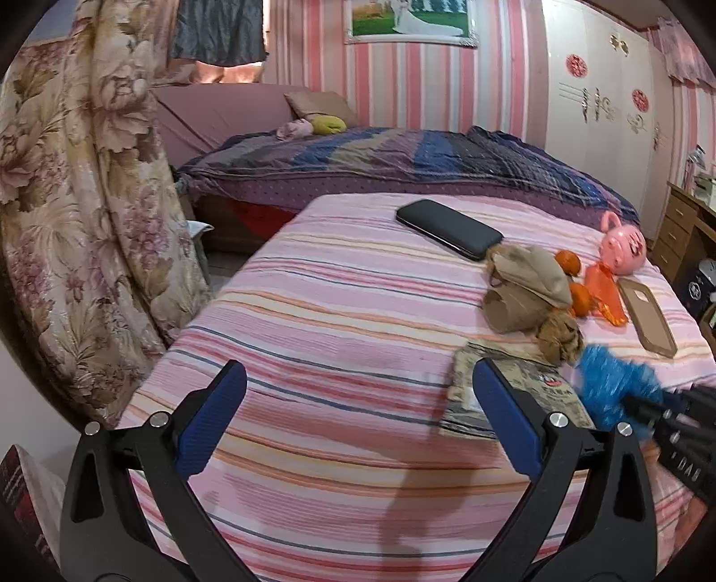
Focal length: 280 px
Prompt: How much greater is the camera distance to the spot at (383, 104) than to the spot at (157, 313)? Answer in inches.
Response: 79.7

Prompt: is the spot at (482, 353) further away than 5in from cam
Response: Yes

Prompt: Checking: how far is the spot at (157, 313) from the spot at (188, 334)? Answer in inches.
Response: 8.1

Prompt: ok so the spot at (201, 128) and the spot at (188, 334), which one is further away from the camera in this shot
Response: spot at (201, 128)

